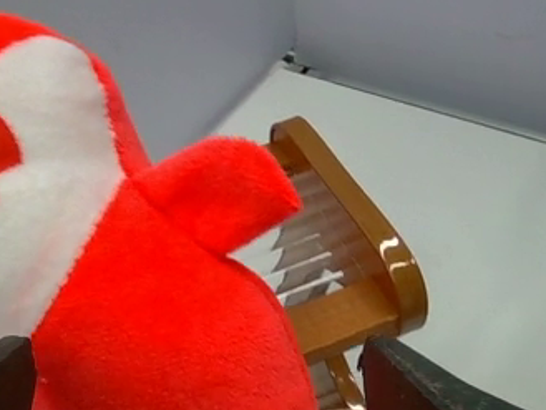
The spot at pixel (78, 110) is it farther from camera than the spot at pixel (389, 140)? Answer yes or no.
no
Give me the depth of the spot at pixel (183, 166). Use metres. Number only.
0.153
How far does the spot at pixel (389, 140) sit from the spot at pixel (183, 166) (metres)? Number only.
0.598
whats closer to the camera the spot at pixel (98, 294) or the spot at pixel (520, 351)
spot at pixel (98, 294)
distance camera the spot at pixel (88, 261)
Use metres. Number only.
0.150
